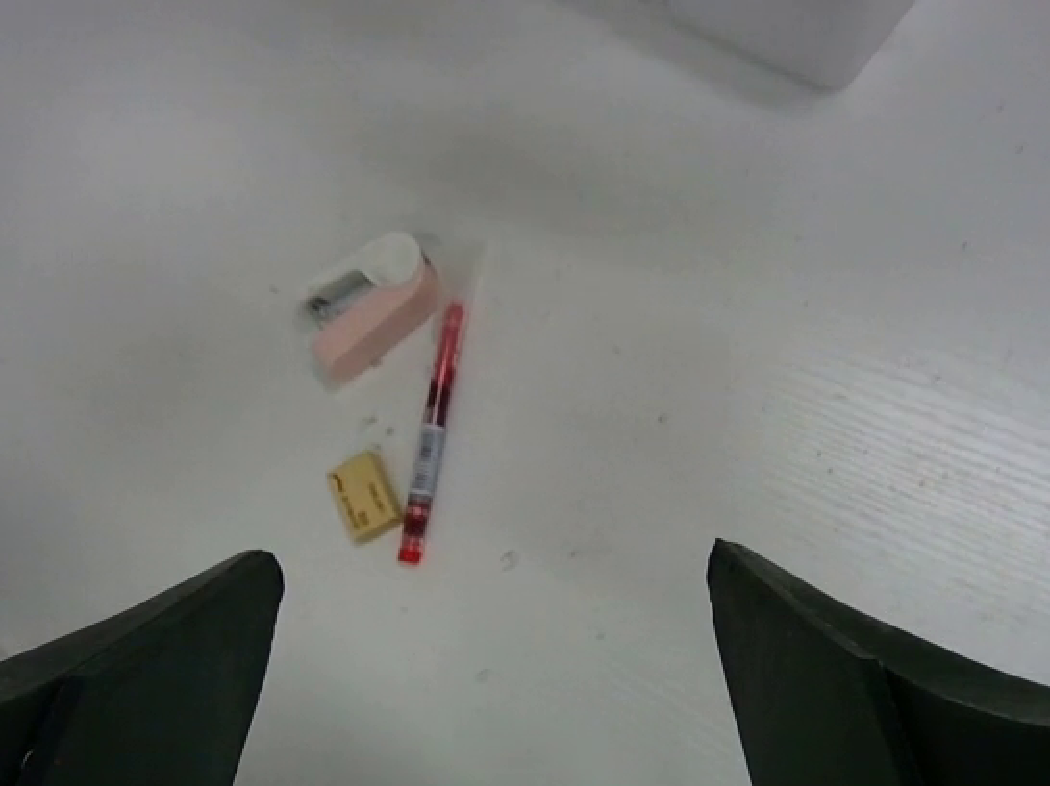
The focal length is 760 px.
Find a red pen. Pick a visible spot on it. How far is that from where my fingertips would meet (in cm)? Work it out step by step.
Where the fingertips would meet: pixel (492, 565), depth: about 14.9 cm
Red pen: pixel (431, 442), depth: about 31.9 cm
Ahead = object depth - fingertip depth = 31.9 - 14.9 = 17.0 cm
Right of the fingertips: about -3.1 cm
Down from the fingertips: about -2.9 cm
Distance = sqrt(ahead^2 + right^2 + down^2) = sqrt(17.0^2 + (-3.1)^2 + (-2.9)^2) = 17.5 cm
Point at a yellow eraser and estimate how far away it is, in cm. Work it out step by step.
Position in the image: (358, 485)
Edges: (350, 460), (379, 533)
Size in pixels = sqrt((379 - 350)^2 + (533 - 460)^2) = 79 px
Physical size: about 3.4 cm
Depth = focal length * physical size / size in pixels = 760 * 3.4 / 79 = 32.7 cm
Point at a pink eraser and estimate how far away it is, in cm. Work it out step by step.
Position in the image: (358, 335)
Edges: (311, 347), (428, 263)
Size in pixels = sqrt((428 - 311)^2 + (347 - 263)^2) = 144 px
Physical size: about 6.2 cm
Depth = focal length * physical size / size in pixels = 760 * 6.2 / 144 = 32.7 cm
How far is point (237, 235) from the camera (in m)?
0.376
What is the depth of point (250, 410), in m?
0.353
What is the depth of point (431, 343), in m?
0.336
